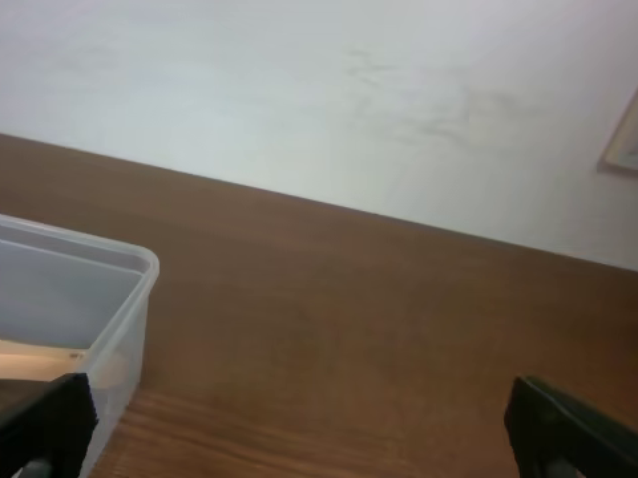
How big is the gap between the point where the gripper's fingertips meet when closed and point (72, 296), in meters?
0.238

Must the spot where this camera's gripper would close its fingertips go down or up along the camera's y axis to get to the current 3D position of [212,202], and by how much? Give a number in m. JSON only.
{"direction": "up", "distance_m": 0.082}

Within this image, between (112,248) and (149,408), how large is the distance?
109 millimetres

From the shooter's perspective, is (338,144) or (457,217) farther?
(457,217)

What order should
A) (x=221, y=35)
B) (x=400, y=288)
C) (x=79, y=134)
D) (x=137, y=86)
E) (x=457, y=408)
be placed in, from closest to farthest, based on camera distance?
(x=457, y=408), (x=400, y=288), (x=221, y=35), (x=137, y=86), (x=79, y=134)

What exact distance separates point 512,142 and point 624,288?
0.810 feet

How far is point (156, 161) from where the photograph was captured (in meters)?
0.619

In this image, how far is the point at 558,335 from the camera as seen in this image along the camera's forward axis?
46.2 cm

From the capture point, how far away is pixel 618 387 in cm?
40.6

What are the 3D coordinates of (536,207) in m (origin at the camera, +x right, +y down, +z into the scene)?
(0.300, -0.043, 0.611)

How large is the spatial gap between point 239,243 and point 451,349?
0.245 m

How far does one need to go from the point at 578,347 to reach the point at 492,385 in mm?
141

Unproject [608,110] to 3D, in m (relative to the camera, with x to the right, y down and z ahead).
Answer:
(0.353, -0.157, 0.543)

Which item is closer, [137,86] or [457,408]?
[457,408]

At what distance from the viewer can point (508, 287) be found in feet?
1.729

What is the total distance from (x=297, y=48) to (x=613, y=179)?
1.463ft

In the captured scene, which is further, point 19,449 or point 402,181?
point 402,181

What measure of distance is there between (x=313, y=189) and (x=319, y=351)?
0.309 meters

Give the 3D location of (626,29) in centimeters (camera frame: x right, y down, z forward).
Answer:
(34.6, -23.6, 50.0)

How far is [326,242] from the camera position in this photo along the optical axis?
0.529 metres

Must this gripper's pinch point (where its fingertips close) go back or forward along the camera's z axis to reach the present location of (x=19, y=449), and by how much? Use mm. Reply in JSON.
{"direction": "back", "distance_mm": 26}

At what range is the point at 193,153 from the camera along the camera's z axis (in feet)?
1.999

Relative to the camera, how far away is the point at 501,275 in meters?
0.551

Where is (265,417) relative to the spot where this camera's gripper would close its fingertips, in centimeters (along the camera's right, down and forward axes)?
(-3.2, 8.8, 19.8)

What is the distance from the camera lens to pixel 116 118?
0.592 m

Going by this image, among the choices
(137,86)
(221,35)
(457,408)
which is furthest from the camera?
(137,86)

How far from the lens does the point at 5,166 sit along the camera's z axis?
1.727 feet
